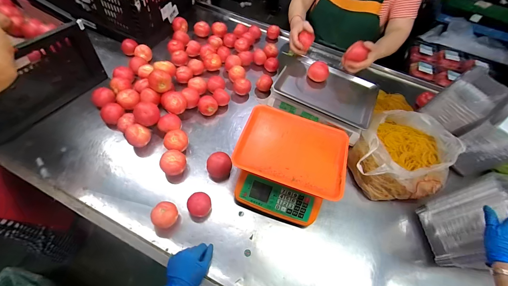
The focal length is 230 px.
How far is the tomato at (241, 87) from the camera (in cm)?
87.3
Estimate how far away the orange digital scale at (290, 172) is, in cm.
66.4
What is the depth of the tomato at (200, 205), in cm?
61.8
